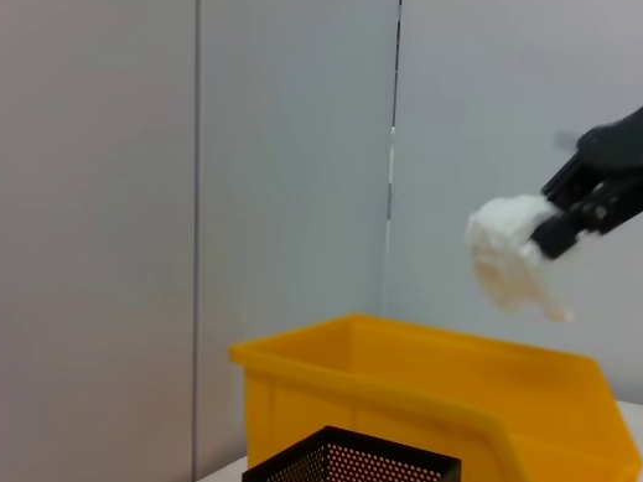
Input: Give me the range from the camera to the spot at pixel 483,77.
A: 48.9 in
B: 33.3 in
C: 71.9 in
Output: B
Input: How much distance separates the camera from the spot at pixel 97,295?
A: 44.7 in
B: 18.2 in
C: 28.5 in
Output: B
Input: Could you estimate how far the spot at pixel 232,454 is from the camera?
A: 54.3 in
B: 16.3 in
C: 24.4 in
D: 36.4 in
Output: C
